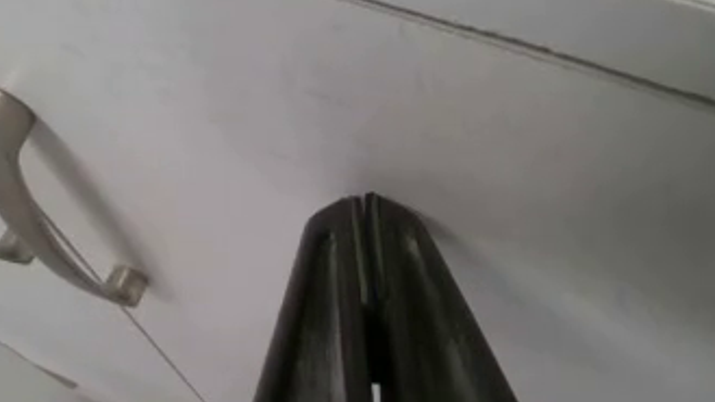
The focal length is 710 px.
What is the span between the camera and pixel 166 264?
0.221 m

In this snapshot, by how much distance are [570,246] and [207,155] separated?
0.073m

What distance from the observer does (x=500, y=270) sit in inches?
5.32

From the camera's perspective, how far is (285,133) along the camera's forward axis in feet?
0.417

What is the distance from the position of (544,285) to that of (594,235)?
2.2cm

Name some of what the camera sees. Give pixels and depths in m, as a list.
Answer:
- handles (11, 187): 0.172 m

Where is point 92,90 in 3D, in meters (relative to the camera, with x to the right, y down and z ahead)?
(-0.054, -0.022, 0.144)

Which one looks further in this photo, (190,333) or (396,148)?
(190,333)

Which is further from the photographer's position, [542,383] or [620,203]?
[542,383]

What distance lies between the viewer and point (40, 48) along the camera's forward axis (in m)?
0.139

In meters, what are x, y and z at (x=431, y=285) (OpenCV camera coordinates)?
(0.011, 0.013, 0.107)

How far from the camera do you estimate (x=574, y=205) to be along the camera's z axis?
0.361 feet

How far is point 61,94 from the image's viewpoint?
0.151 meters

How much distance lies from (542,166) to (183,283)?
15.6 centimetres

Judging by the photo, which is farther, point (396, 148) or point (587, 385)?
point (587, 385)

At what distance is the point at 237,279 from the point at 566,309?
0.103 m

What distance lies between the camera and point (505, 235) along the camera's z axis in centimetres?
12.5

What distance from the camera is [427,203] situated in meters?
0.126
